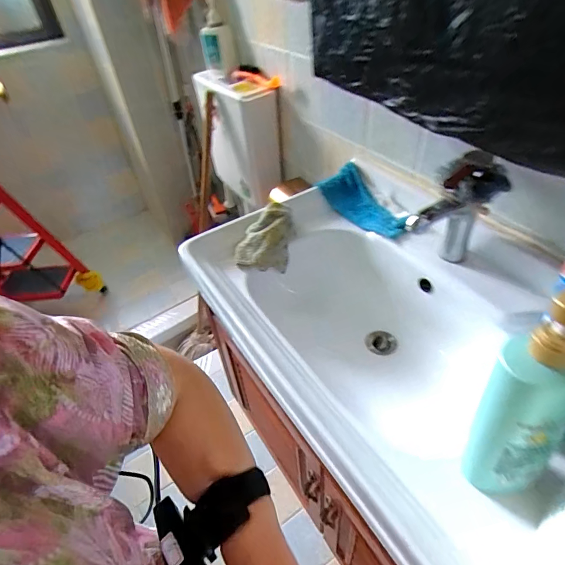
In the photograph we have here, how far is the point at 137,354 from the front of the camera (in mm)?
288

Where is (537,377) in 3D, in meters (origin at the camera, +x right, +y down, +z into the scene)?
(0.219, 0.081, 0.328)

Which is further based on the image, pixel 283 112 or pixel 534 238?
pixel 283 112

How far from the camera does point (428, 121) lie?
0.509 meters

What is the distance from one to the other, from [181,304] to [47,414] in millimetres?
1563

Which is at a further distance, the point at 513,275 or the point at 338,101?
the point at 338,101

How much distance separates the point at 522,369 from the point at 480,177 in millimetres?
340

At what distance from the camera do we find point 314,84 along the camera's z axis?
934 mm

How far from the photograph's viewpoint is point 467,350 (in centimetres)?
68.6

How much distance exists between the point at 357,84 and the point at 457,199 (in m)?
0.251

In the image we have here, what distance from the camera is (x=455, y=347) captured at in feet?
2.290

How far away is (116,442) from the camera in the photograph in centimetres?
23.6

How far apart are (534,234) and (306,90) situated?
0.647m

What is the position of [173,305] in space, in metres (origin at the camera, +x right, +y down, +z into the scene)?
(-0.488, 0.104, 1.717)

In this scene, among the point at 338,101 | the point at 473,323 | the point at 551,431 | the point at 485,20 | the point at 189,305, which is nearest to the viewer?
the point at 551,431

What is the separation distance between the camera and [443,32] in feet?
1.520

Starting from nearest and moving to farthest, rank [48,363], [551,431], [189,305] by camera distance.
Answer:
1. [48,363]
2. [551,431]
3. [189,305]

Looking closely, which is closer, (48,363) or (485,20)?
(48,363)

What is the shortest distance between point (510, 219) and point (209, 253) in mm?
544

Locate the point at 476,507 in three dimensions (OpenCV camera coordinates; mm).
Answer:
(227, 263, 446)

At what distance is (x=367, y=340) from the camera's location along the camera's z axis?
0.778 m

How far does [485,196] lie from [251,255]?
412 millimetres

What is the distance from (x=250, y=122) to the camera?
47.26 inches
